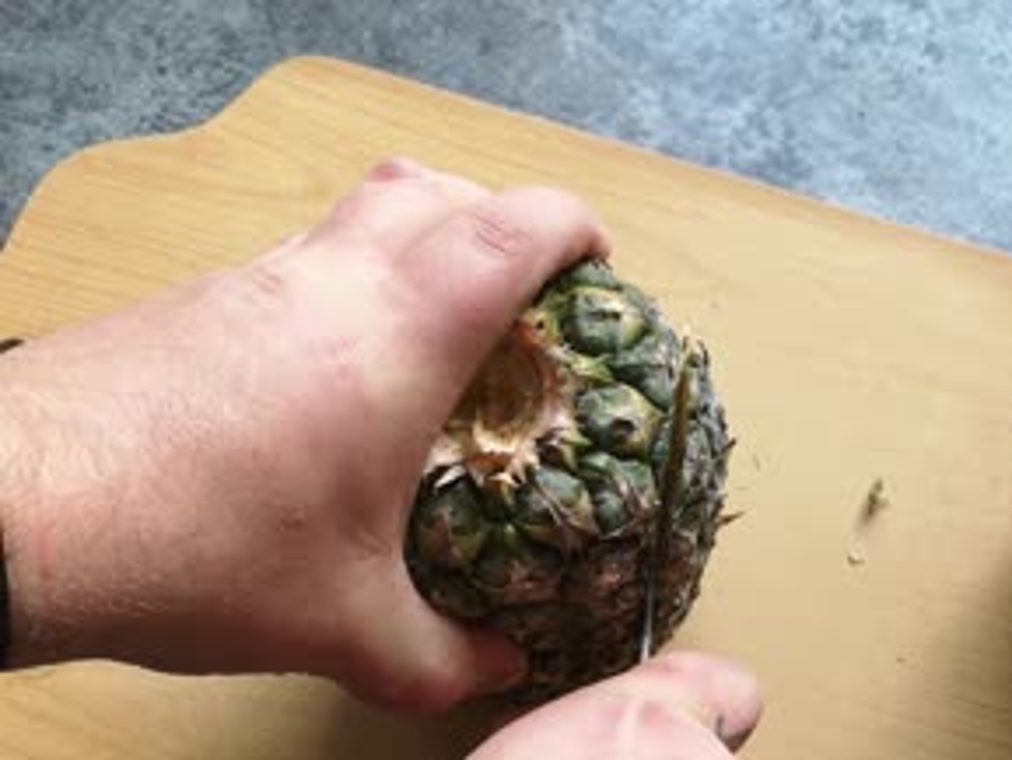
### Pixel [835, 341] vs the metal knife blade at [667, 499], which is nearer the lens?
The metal knife blade at [667, 499]

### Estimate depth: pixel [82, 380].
About 69.0 centimetres

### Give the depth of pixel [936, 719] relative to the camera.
About 82.0 centimetres

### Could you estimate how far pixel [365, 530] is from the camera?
About 69.5 centimetres

